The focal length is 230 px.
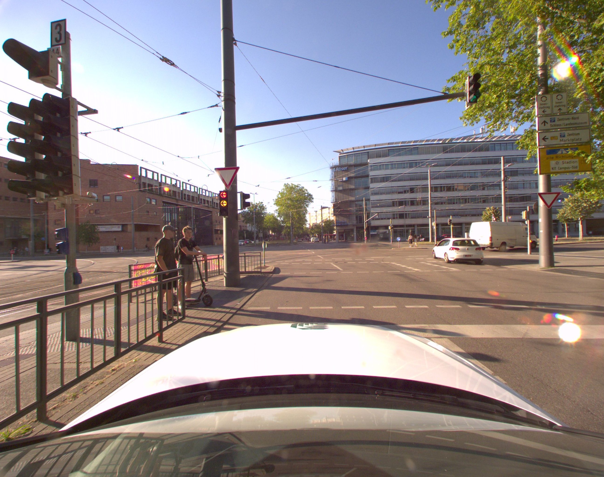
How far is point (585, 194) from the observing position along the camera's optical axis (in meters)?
10.2

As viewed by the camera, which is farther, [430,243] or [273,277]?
[430,243]

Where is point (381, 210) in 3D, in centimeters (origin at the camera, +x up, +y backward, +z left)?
(701, -5951, -1979)

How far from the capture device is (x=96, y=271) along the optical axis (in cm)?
1378

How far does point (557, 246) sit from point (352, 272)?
25.5 meters

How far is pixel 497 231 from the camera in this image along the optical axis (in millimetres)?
19174

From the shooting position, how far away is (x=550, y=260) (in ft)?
40.2

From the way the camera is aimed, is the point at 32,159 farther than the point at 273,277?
No

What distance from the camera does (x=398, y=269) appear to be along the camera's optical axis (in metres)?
10.6

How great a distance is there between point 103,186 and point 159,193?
11.2 metres

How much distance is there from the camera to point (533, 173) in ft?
33.5

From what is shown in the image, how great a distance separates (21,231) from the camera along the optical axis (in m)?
54.4

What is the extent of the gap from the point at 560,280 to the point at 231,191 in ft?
37.5

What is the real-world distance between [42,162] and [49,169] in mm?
240

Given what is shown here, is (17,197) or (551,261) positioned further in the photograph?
(17,197)

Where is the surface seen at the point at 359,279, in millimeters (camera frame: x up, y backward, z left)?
(-1528, -8231, -1944)

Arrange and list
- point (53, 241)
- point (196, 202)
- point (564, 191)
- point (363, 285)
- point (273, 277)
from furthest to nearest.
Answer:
point (196, 202) → point (53, 241) → point (564, 191) → point (273, 277) → point (363, 285)

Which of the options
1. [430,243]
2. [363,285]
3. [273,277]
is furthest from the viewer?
[430,243]

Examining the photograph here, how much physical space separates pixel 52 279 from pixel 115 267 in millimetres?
4885

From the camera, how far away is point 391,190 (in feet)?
194

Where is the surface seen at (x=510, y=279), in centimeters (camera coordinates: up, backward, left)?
(-145, -784, -709)

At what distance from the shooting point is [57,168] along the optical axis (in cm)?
314

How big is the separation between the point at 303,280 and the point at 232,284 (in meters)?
2.49
